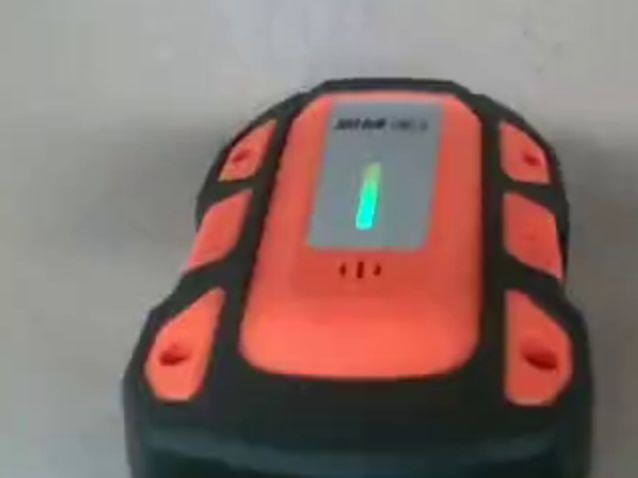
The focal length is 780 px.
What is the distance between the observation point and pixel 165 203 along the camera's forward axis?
19.2cm

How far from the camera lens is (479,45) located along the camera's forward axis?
6.86 inches

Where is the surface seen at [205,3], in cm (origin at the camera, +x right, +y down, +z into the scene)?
(-2.6, -5.4, 18.1)

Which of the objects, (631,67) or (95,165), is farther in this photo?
(95,165)

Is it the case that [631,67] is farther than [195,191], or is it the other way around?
[195,191]

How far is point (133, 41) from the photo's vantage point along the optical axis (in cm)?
18.5

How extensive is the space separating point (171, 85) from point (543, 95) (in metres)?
0.087

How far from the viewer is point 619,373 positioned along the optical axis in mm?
187

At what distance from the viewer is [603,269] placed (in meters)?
0.182

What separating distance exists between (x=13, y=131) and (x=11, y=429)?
7.6 centimetres

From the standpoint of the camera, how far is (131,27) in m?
0.184

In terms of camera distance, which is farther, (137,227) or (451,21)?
(137,227)

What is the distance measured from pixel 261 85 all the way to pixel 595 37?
0.256ft

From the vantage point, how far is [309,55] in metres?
0.180

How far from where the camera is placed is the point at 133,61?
18.6 centimetres

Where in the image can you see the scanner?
(369, 235)

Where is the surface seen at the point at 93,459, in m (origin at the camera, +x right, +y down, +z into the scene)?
(-0.057, 0.057, 0.210)

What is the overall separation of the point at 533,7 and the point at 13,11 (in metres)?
0.119
